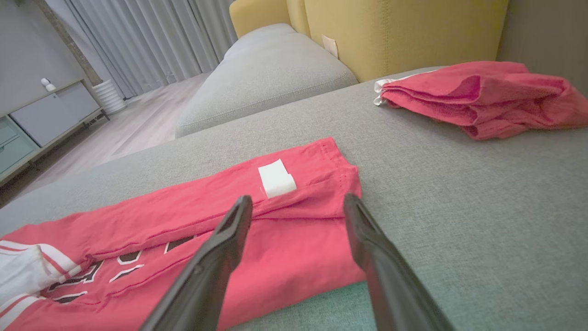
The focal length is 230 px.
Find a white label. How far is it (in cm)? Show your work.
Position in the image: (276, 179)
Endpoints: (262, 185), (289, 173)
Apparent size = √((289 − 262)² + (185 − 173)²) = 30 px
Physical size ≈ 2.5 cm
Distance from the camera = focal length × physical size ÷ apparent size = 230 × 2.5 ÷ 30 = 19.2 cm
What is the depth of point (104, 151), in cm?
178.8
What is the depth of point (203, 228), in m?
0.196
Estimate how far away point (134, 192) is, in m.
0.291
